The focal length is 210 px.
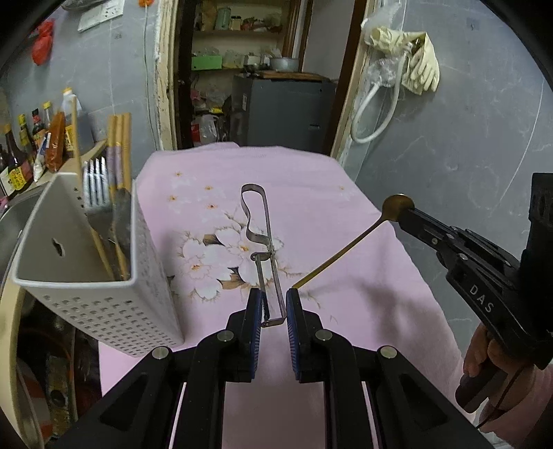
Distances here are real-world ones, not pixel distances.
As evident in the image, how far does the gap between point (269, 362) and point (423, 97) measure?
851 mm

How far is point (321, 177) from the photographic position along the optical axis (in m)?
0.443

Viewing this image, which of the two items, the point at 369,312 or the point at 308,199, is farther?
the point at 308,199

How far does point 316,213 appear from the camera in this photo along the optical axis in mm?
358

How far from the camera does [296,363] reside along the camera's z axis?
7.2 cm

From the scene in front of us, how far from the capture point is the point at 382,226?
1.162 feet

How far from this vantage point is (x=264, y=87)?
0.846m

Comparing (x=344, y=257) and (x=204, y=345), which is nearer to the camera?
(x=204, y=345)

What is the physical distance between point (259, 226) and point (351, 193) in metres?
0.226

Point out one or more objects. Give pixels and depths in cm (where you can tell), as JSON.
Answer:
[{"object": "spoon", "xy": [349, 247]}, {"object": "white perforated utensil holder", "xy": [83, 262]}, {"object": "pink floral cloth", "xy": [311, 179], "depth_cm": 42.7}, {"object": "metal peeler", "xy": [260, 221], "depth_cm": 32.5}]

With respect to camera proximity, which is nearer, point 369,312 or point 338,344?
point 338,344

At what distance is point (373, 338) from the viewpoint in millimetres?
220

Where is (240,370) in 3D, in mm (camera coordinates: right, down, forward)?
(-12, 46, 65)

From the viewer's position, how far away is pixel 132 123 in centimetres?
52.1

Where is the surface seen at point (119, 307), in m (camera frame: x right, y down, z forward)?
(-0.095, 0.041, 0.102)

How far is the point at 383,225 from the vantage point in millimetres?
358

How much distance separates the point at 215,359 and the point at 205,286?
19.0 cm

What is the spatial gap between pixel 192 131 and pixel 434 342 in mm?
1686
